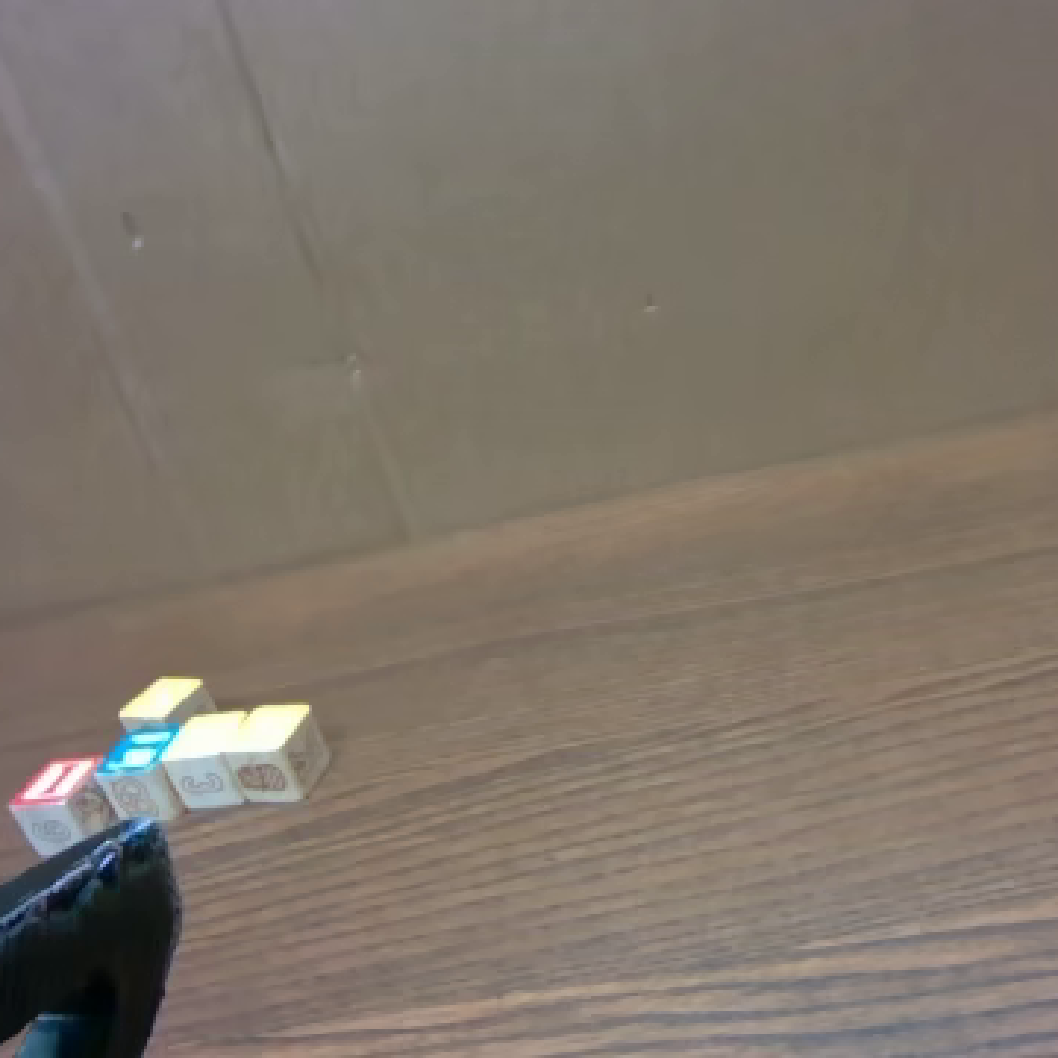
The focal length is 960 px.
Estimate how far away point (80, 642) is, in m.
0.622
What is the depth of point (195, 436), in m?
0.618
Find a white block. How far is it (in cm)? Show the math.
Position in the image: (198, 753)
Edges: (204, 715), (204, 806)
Span in pixels = 806 - 715 = 91 px
Physical span: about 4.0 cm
Distance = focal length * physical span / span in pixels = 960 * 4.0 / 91 = 42.2 cm
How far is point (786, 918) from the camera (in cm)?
30.8
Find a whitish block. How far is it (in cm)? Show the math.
Position in the image: (280, 759)
Edges: (227, 753), (327, 753)
Span in pixels = 327 - 227 = 100 px
Physical span: about 4.2 cm
Distance = focal length * physical span / span in pixels = 960 * 4.2 / 100 = 40.3 cm
